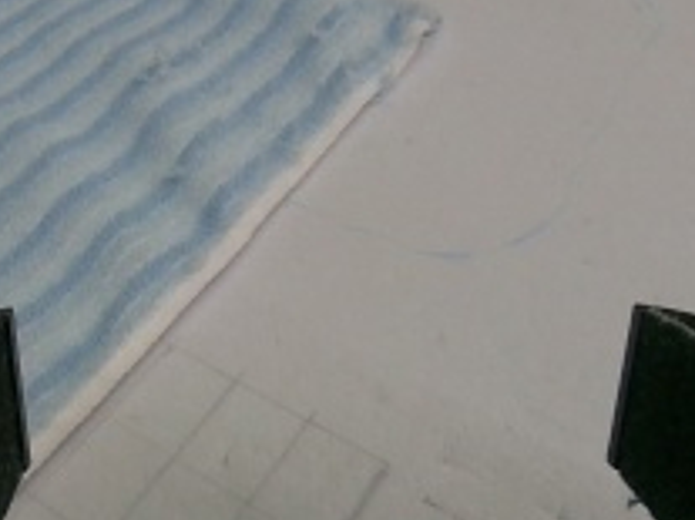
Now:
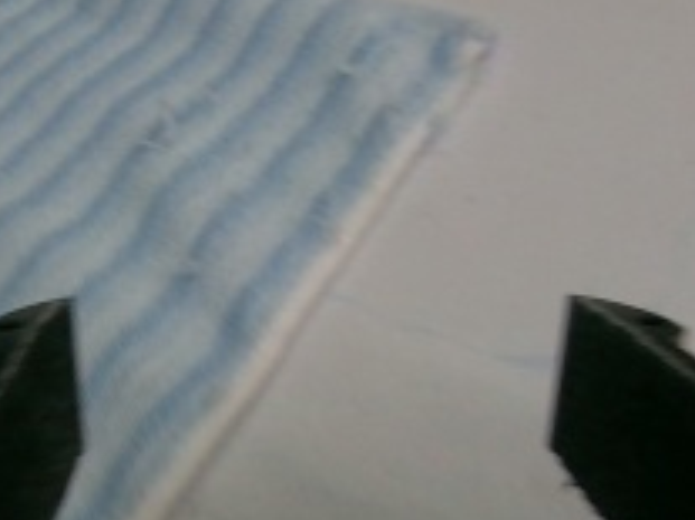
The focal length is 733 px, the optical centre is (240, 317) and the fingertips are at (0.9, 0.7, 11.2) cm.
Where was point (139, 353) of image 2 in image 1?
[131, 231]
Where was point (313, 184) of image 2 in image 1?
[281, 119]
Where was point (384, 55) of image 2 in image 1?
[347, 25]
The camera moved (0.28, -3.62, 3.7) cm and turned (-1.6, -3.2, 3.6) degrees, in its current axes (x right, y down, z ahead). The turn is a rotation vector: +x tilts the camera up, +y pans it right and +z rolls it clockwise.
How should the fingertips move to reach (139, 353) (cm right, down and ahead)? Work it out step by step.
Match in image 1: (131, 231)
Lens distortion: small
Corrected for the turn = (131, 231) rotated by (1.6, 3.2, -3.6) degrees = (166, 217)
Parallax in y = 217 − 353 = -136 px
Pixels from centre = 217 − 317 = -100 px
Depth = (focal length × move down − pixels from centre × move ahead) ÷ parallax = (733 × (-3.62) − (-100) × 3.7) ÷ (-136) = (-2653.46 − (-370)) ÷ (-136) = -2283.46 ÷ (-136) = 16.8 cm
Right of the camera = (x − centre x) × depth ÷ focal length = (139 − 240) × 16.8 ÷ 733 = -2.3 cm
Down from the camera = (y − centre y) × depth ÷ focal length = (353 − 317) × 16.8 ÷ 733 = 0.8 cm
From the fingertips = (right, down, depth) − fingertips = (-2.3, 0.8, 16.8) − (0.9, 0.7, 11.2) = (-3.2, 0.1, 5.6) cm
Would closing now pinch that exact spot? no
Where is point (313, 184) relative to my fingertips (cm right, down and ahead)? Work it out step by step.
Match in image 1: (281, 119)
Lens distortion: small
Corrected for the turn = (281, 119) rotated by (1.6, 3.2, -3.6) degrees = (309, 92)
Parallax in y = 92 − 184 = -92 px
Pixels from centre = 92 − 317 = -225 px
Depth = (focal length × move down − pixels from centre × move ahead) ÷ parallax = (733 × (-3.62) − (-225) × 3.7) ÷ (-92) = (-2653.46 − (-832.5)) ÷ (-92) = -1820.96 ÷ (-92) = 19.8 cm
Right of the camera = (x − centre x) × depth ÷ focal length = (313 − 240) × 19.8 ÷ 733 = 2.0 cm
Down from the camera = (y − centre y) × depth ÷ focal length = (184 − 317) × 19.8 ÷ 733 = -3.6 cm
From the fingertips = (right, down, depth) − fingertips = (2.0, -3.6, 19.8) − (0.9, 0.7, 11.2) = (1.1, -4.3, 8.6) cm
Would closing now pinch that exact spot? no
